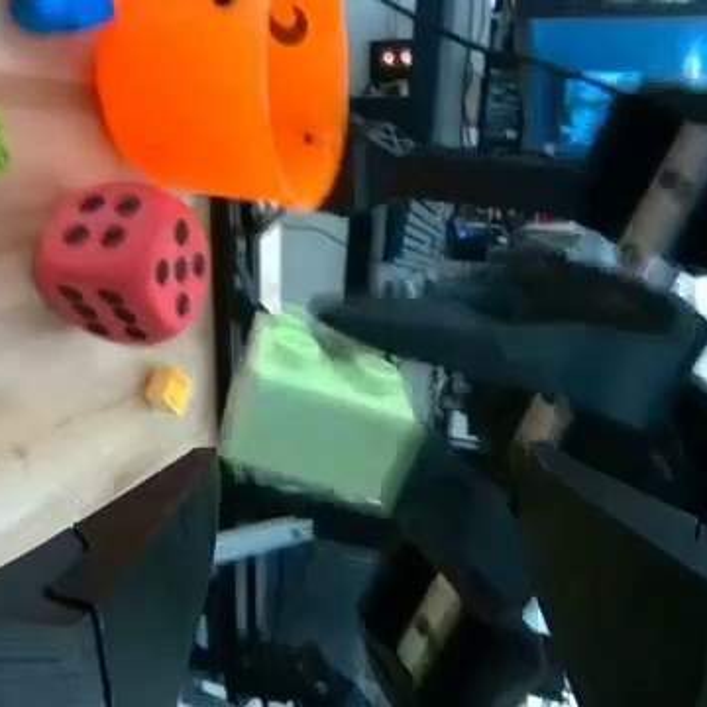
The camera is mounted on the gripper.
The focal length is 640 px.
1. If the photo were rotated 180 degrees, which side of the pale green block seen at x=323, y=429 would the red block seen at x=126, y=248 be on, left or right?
right
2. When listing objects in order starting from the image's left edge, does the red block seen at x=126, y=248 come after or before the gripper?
before
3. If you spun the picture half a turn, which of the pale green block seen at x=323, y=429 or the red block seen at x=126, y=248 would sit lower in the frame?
the red block
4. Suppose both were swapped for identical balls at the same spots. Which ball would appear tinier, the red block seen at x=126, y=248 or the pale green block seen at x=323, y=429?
the red block
